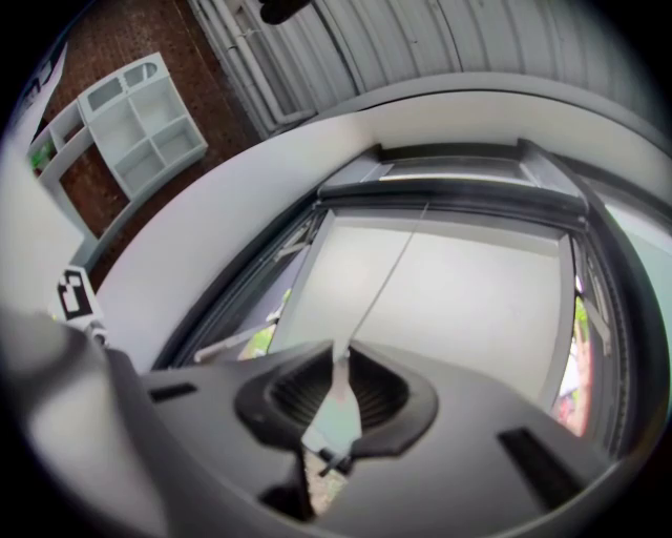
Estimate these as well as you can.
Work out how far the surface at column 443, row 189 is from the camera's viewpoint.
33.9 cm.
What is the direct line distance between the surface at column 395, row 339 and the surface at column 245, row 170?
65.4 cm.
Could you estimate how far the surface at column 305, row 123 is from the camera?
114.7 cm.
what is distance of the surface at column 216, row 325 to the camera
36.5 cm.
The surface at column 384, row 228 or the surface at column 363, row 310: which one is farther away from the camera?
The surface at column 384, row 228.
